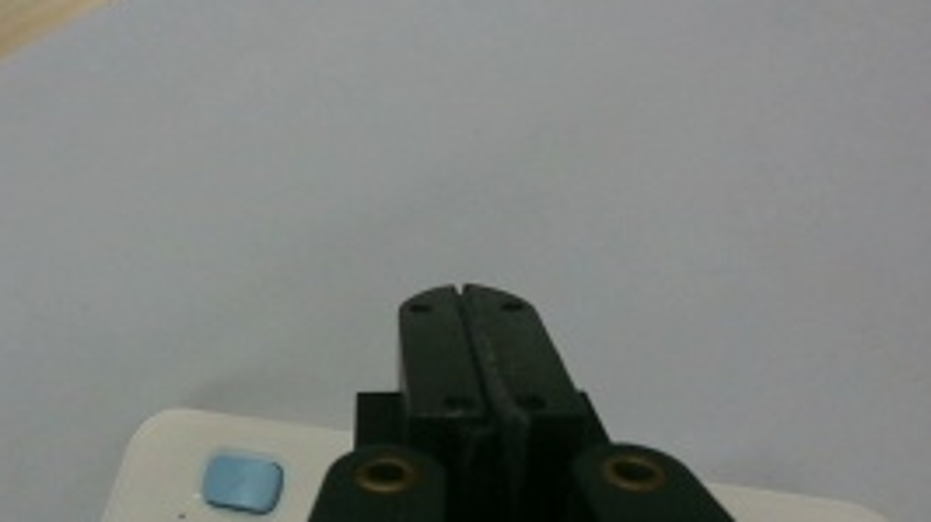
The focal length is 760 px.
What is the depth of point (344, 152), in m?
0.251
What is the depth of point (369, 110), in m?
0.257
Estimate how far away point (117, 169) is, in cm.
26.7
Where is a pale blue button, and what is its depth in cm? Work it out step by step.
Position in the image: (243, 481)
Edges: (203, 476), (283, 490)
Span in pixels = √((283 - 203)² + (490 - 476)²) = 81 px
Real span ≈ 1.9 cm
Distance from the camera = focal length × real span / span in pixels = 760 × 1.9 / 81 = 17.8 cm
